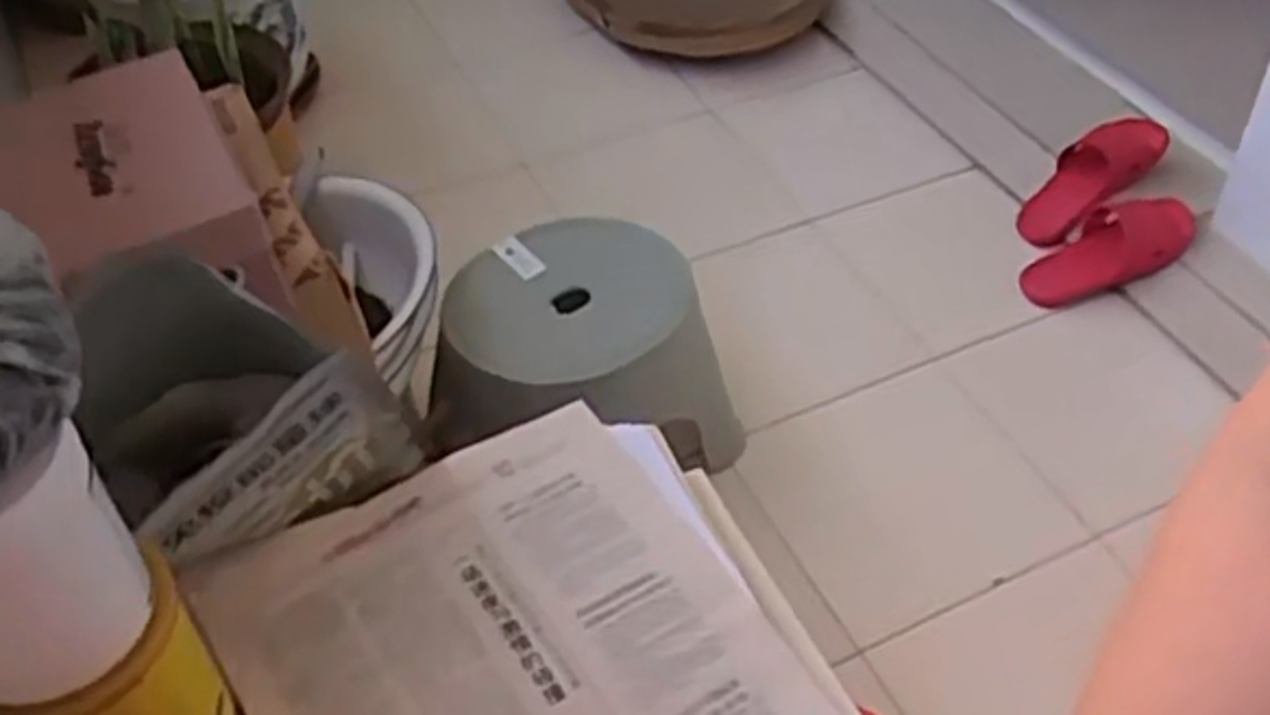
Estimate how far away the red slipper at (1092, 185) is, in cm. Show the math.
Opposite edges: (1017, 231), (1156, 120)
Physical size across the line of sight: about 25.5 cm
Apparent size = sqrt((1156 - 1017)^2 + (231 - 120)^2) = 178 px
Focal length: about 1250 px
Distance from the camera = focal length * physical size / apparent size = 1250 * 25.5 / 178 = 179.1 cm
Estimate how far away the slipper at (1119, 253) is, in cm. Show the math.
Opposite edges: (1020, 288), (1194, 213)
Physical size across the line of sight: about 25.8 cm
Apparent size = sqrt((1194 - 1020)^2 + (288 - 213)^2) = 189 px
Distance from the camera = focal length * physical size / apparent size = 1250 * 25.8 / 189 = 170.6 cm
